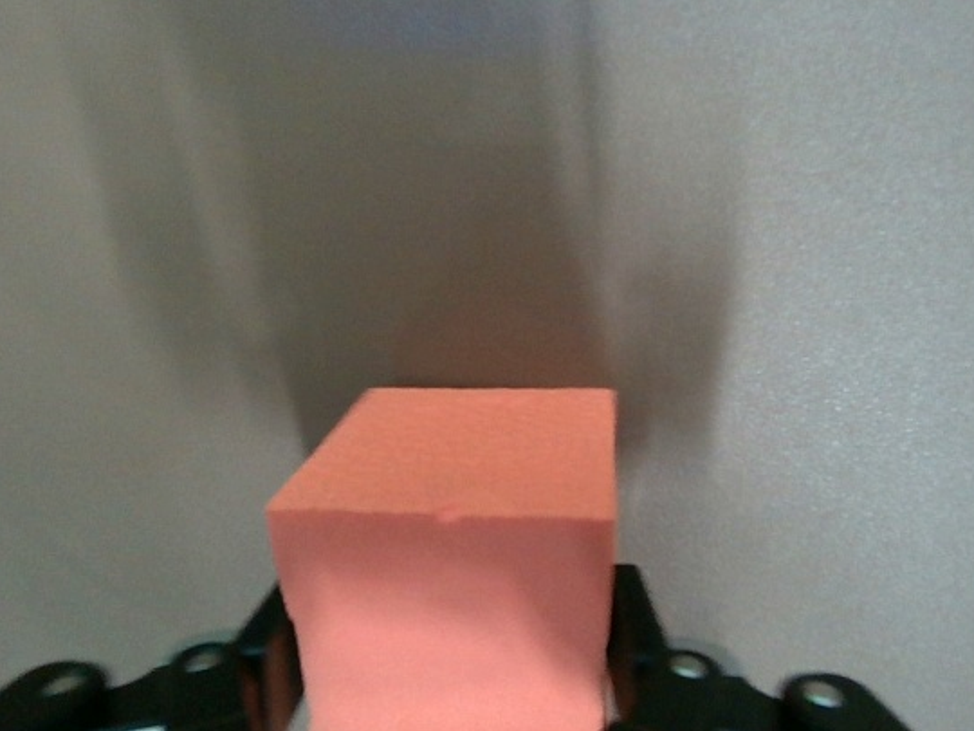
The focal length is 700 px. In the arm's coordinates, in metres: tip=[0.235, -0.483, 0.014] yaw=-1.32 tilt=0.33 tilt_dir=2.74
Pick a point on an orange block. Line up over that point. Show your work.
Orange block: at (444, 529)
Where the gripper would land: (465, 616)
Offset right in the image ≈ 0.008 m, after correcting for the viewing angle (in raw pixels, the point is left of the landing spot)
Offset up in the image ≈ 0.050 m
Image right, in the arm's axes = (cos(yaw), sin(yaw)) = (cos(-1.32), sin(-1.32)) = (0.248, -0.969)
Image up, in the arm's axes = (-sin(yaw), cos(yaw)) = (0.969, 0.248)
Move = offset right · image right + offset up · image up = 0.008 · (0.248, -0.969) + 0.050 · (0.969, 0.248) = (0.050, 0.005) m
Target = tip + move = (0.235, -0.483) + (0.050, 0.005) = (0.285, -0.478) m
Length of the move = √(0.050² + 0.005²) = 0.050 m
Lined up already (within 0.02 m)? 0.050 ≥ 0.02, so no
